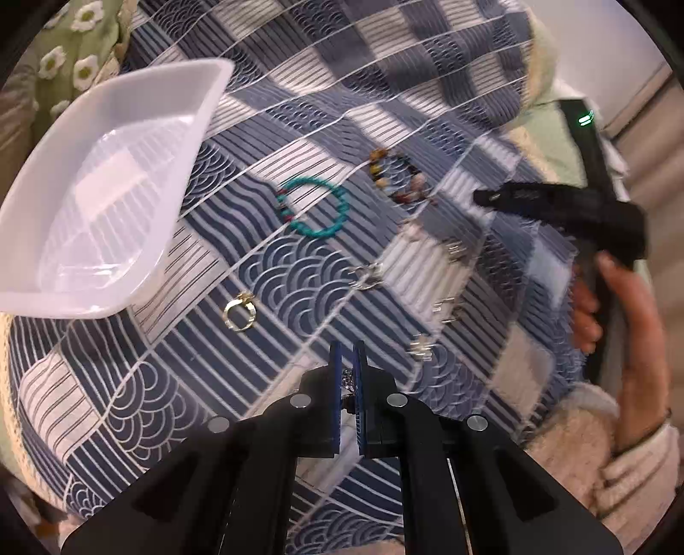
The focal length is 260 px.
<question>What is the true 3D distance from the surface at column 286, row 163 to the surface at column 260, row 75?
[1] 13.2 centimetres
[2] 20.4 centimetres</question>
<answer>[2] 20.4 centimetres</answer>
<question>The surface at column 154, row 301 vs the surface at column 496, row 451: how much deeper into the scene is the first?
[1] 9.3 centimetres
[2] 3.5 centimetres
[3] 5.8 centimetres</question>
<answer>[1] 9.3 centimetres</answer>
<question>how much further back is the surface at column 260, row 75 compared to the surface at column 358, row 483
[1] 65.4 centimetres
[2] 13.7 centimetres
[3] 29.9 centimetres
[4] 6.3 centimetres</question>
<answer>[2] 13.7 centimetres</answer>
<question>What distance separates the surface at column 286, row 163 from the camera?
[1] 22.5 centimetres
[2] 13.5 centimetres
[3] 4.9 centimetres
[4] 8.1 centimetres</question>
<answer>[1] 22.5 centimetres</answer>
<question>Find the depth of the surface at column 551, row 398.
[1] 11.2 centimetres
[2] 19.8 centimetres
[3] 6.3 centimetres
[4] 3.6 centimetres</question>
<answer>[2] 19.8 centimetres</answer>
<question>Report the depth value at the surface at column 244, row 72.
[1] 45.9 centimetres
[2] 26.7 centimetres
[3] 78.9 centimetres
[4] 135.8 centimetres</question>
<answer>[2] 26.7 centimetres</answer>
